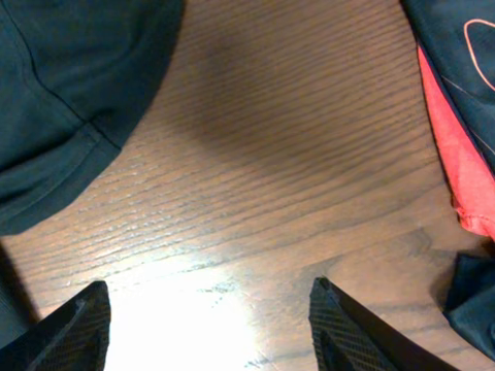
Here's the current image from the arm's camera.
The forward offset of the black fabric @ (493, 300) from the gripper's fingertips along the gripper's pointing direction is 8 cm.
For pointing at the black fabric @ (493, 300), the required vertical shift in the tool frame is down.
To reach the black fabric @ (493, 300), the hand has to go right.
